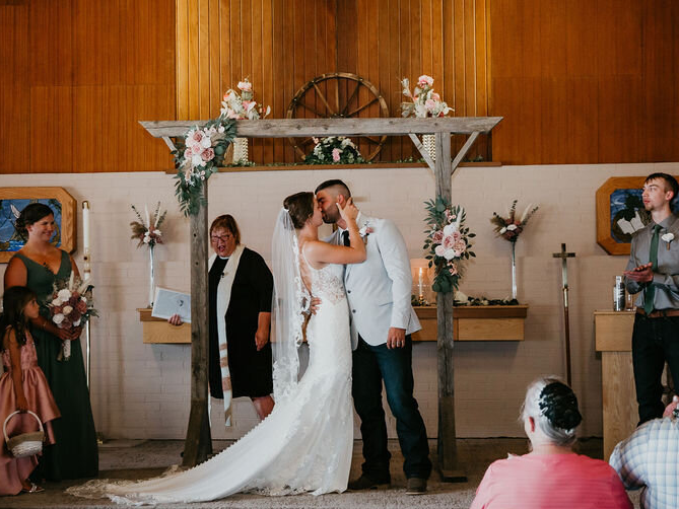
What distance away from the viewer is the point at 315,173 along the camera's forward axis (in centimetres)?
762

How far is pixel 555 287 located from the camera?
7.56 metres

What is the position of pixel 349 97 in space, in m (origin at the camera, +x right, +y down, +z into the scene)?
(0.09, -1.36, 7.82)

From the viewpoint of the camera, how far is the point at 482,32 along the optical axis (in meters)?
7.76

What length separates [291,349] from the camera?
16.6 feet

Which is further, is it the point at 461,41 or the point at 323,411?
the point at 461,41

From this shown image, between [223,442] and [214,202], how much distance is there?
2017 mm

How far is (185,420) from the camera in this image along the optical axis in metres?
7.63

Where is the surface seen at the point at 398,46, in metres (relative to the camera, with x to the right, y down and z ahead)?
(0.51, -1.81, 7.85)

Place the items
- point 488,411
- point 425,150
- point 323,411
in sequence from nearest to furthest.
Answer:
point 323,411
point 425,150
point 488,411

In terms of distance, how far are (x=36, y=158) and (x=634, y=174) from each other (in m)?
5.06

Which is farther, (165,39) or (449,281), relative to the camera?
(165,39)

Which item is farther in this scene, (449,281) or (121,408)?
(121,408)

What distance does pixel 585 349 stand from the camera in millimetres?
7545

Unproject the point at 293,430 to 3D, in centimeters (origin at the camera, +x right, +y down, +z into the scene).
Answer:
(-24, 94, 477)

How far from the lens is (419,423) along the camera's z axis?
16.3 feet

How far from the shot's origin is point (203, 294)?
5463 mm

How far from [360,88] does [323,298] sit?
3361 mm

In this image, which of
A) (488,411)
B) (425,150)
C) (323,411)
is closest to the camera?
(323,411)

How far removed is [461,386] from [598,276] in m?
1.46

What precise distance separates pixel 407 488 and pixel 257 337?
155 cm

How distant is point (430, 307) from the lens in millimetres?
7038

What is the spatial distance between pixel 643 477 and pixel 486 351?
15.3 feet
